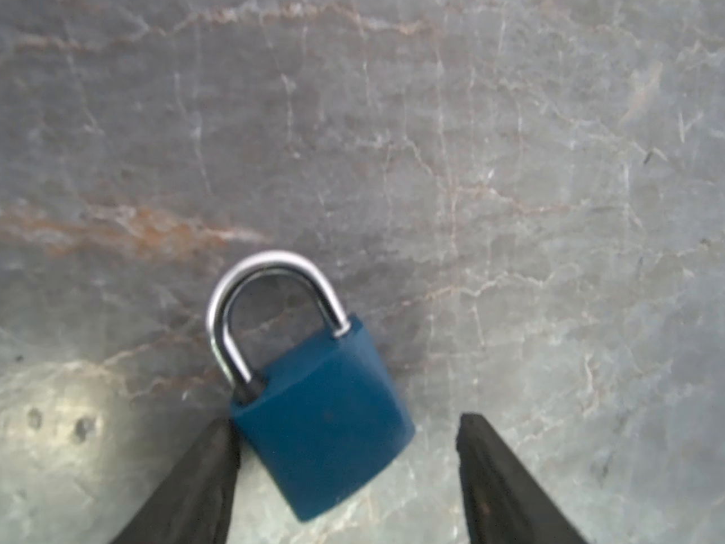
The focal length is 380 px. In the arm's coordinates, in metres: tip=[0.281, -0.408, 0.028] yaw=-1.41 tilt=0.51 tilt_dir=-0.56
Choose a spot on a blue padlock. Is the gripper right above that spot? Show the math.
Blue padlock: pixel (320, 414)
Spot straight below the gripper: (337, 444)
Error right in the image ~ -0.005 m
Error up in the image ~ 0.008 m
Image right, in the arm's axes = (cos(yaw), sin(yaw)) = (cos(-1.41), sin(-1.41)) = (0.160, -0.987)
Image up, in the arm's axes = (-sin(yaw), cos(yaw)) = (0.987, 0.160)
Move = error right * image right + error up * image up = -0.005 * (0.160, -0.987) + 0.008 * (0.987, 0.160) = (0.007, 0.006) m
Goal = tip + move = (0.281, -0.408) + (0.007, 0.006) = (0.288, -0.402) m
Distance to move = sqrt(0.007**2 + 0.006**2) = 0.009 m
Lined up (within 0.02 m)? 0.009 < 0.02, so yes
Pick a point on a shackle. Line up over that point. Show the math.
Shackle: pixel (271, 264)
Spot straight below the gripper: (337, 444)
Error right in the image ~ -0.014 m
Error up in the image ~ 0.041 m
Image right, in the arm's axes = (cos(yaw), sin(yaw)) = (cos(-1.41), sin(-1.41)) = (0.160, -0.987)
Image up, in the arm's axes = (-sin(yaw), cos(yaw)) = (0.987, 0.160)
Move = error right * image right + error up * image up = -0.014 * (0.160, -0.987) + 0.041 * (0.987, 0.160) = (0.038, 0.020) m
Goal = tip + move = (0.281, -0.408) + (0.038, 0.020) = (0.319, -0.388) m
Distance to move = sqrt(0.038**2 + 0.020**2) = 0.043 m
Lined up to begin with (within 0.02 m)? 0.043 >= 0.02, so no
